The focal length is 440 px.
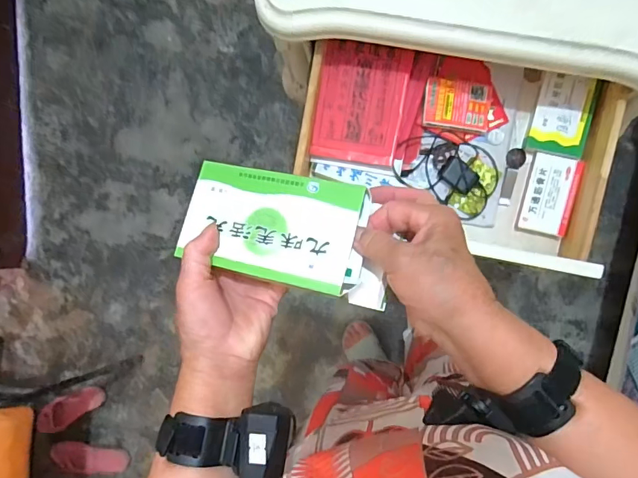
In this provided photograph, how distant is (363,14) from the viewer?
622 millimetres

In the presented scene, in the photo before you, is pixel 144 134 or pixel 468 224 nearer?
pixel 468 224

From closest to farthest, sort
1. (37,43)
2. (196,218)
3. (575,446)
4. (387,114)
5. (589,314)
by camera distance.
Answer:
(575,446) → (196,218) → (387,114) → (589,314) → (37,43)

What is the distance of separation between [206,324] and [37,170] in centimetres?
123.6

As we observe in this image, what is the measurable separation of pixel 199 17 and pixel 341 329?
952 mm

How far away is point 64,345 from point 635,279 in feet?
5.033

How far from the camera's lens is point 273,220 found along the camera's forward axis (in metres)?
0.355

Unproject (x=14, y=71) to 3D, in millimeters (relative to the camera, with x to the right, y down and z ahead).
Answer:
(-820, -445, 1286)

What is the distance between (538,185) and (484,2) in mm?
269

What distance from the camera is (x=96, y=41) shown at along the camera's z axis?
133.1 cm

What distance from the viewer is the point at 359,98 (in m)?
0.684

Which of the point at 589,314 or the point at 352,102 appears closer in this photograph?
the point at 352,102

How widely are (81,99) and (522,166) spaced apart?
1.215m

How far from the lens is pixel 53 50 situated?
51.51 inches

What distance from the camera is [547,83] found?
0.688 metres

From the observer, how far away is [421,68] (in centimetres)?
68.8

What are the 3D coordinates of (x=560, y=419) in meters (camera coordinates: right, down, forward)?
(0.152, 0.114, 0.261)

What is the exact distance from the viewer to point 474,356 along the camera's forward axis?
0.912ft

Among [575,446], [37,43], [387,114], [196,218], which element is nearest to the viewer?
[575,446]

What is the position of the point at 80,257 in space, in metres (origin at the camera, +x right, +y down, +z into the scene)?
(-0.700, 0.062, 1.339)

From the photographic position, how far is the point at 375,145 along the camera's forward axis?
2.228 feet

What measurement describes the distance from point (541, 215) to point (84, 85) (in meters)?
1.261

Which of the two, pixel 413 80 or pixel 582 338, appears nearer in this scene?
pixel 413 80
